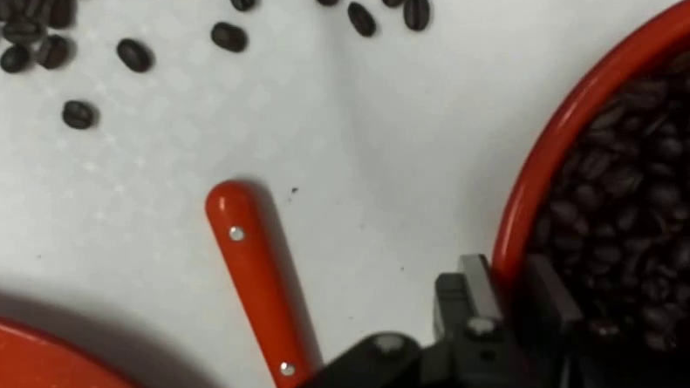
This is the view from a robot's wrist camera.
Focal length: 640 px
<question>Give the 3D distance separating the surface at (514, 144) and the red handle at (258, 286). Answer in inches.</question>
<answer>The 3D distance between the surface at (514, 144) and the red handle at (258, 286) comes to 3.8 inches.</answer>
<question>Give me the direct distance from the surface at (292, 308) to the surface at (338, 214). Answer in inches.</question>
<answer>The distance of the surface at (292, 308) from the surface at (338, 214) is about 1.5 inches.</answer>
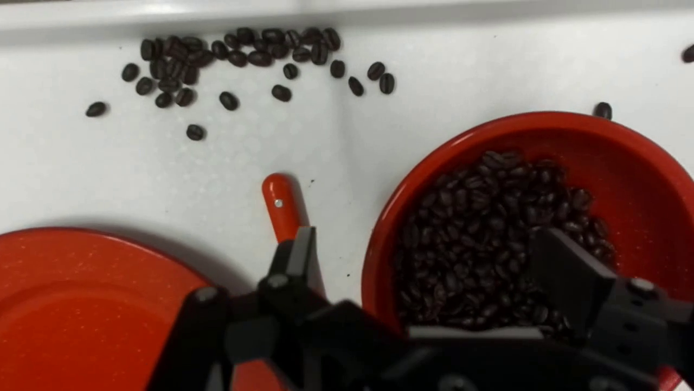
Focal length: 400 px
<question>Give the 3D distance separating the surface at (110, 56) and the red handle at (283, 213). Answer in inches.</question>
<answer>The 3D distance between the surface at (110, 56) and the red handle at (283, 213) comes to 5.2 inches.</answer>
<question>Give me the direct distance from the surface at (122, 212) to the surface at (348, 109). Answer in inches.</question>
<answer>The distance of the surface at (122, 212) from the surface at (348, 109) is about 5.9 inches.</answer>
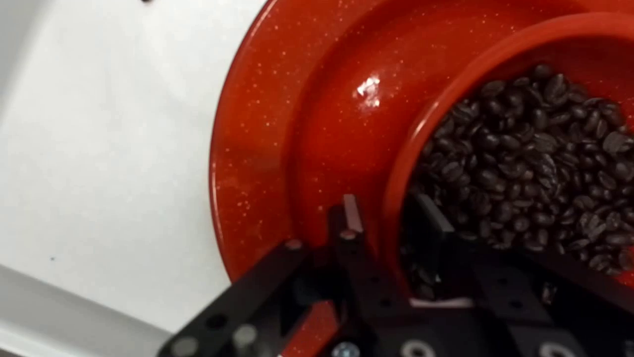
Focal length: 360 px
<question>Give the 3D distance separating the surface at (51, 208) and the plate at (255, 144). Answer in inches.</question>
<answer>The 3D distance between the surface at (51, 208) and the plate at (255, 144) comes to 4.4 inches.</answer>
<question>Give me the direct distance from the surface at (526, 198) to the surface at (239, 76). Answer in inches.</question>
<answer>The distance of the surface at (526, 198) from the surface at (239, 76) is about 5.6 inches.</answer>
